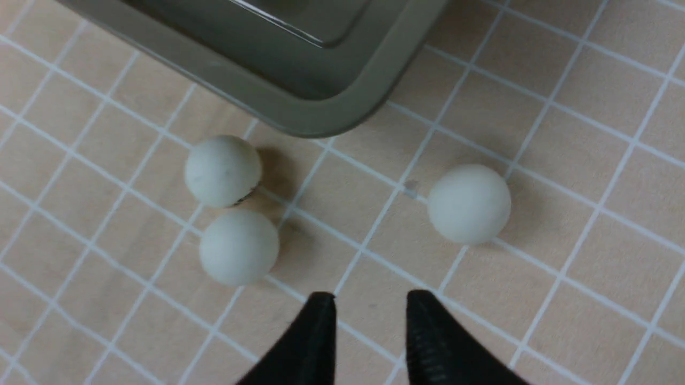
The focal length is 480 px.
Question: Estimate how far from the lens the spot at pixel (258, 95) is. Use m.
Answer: Around 0.194 m

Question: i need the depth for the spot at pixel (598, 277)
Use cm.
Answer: Around 24.5 cm

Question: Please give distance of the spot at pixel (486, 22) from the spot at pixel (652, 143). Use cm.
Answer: Around 11.1 cm

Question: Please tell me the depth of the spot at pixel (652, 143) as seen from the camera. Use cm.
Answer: Around 25.4 cm

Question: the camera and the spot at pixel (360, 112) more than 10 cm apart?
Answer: Yep

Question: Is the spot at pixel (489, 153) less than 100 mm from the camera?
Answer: Nope

